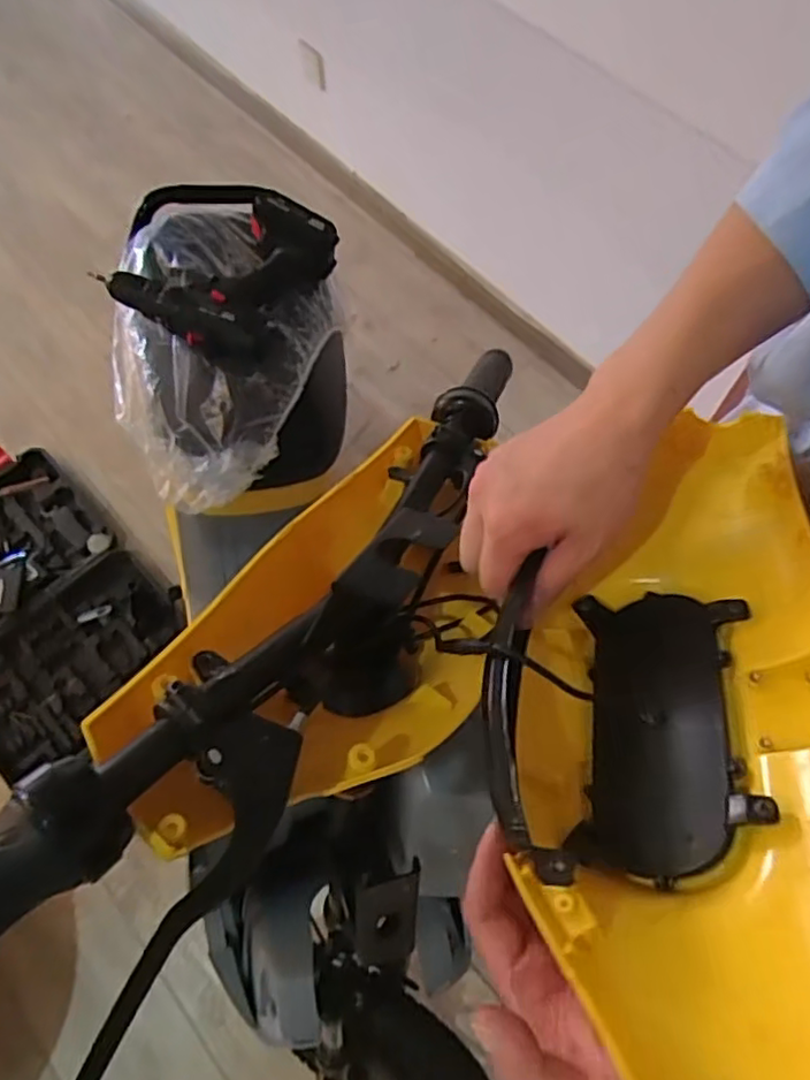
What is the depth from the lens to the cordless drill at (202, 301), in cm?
83.4
